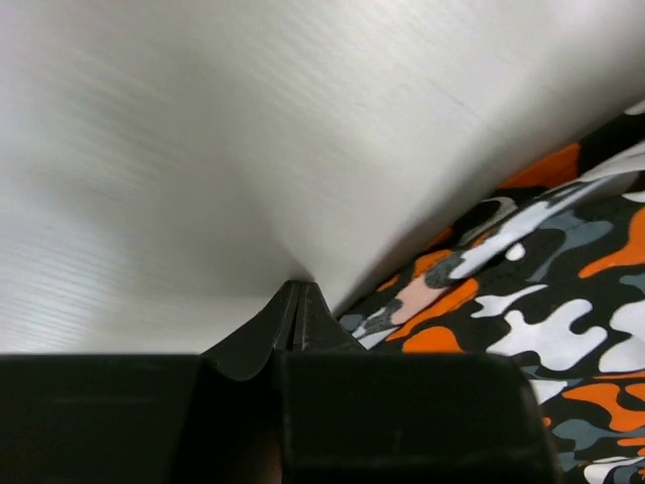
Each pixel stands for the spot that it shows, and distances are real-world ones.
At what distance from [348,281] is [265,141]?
6.3cm

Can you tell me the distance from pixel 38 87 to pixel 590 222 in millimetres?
148

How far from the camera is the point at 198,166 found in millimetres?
106

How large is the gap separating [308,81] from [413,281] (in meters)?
0.07

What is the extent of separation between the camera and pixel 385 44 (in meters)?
0.09

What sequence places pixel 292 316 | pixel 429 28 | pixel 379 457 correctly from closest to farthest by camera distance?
pixel 379 457 → pixel 429 28 → pixel 292 316

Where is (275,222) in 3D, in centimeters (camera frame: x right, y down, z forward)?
(-1.2, -0.7, 12.2)

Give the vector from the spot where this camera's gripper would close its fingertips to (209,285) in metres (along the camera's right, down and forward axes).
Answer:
(-0.032, -0.003, -0.009)

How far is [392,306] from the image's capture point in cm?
13.6

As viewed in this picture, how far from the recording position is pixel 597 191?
0.347 ft

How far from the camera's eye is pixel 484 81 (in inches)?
3.78

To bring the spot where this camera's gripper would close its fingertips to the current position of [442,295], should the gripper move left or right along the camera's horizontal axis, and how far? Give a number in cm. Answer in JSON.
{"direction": "right", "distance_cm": 5.0}

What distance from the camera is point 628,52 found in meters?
0.09

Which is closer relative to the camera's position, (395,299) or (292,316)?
(292,316)

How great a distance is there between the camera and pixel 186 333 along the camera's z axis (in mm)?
159

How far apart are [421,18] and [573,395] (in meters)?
0.17

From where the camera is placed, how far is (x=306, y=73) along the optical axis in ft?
0.30

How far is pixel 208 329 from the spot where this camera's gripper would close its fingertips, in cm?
4.2

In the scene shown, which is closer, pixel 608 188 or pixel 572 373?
pixel 608 188

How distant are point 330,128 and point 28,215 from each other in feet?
0.29

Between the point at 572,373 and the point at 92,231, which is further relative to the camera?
the point at 572,373

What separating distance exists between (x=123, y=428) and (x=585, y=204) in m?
0.12

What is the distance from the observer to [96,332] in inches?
6.08

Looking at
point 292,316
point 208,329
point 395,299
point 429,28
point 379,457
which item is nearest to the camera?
point 379,457

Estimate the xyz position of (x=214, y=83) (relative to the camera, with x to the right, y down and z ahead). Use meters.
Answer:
(-0.023, -0.038, 0.091)

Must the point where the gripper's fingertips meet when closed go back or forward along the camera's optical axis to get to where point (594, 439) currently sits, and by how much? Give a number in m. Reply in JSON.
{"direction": "forward", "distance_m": 0.047}

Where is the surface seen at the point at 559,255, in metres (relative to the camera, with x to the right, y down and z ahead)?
(0.077, 0.003, 0.123)
